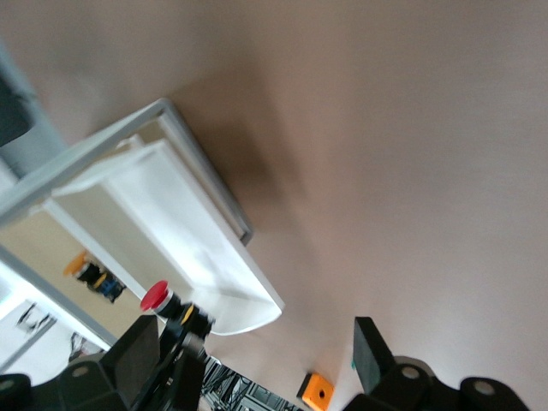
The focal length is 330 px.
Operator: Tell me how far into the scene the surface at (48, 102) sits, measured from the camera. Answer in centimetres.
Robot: 69.1 cm
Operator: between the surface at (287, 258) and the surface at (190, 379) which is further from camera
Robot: the surface at (287, 258)
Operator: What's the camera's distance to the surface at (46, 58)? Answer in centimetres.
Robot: 58.7 cm
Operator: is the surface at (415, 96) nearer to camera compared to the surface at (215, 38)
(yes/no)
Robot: yes
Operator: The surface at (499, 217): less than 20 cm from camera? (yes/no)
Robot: no
